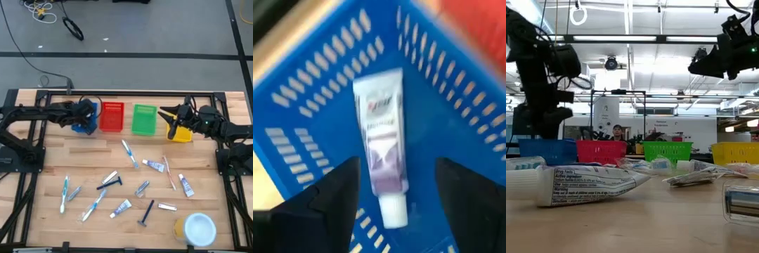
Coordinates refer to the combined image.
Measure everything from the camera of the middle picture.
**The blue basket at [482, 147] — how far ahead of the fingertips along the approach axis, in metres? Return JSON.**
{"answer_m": 0.034}

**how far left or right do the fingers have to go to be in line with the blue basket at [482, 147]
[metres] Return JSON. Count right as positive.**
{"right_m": 0.055}

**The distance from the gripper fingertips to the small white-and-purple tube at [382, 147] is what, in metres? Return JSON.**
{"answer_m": 0.028}

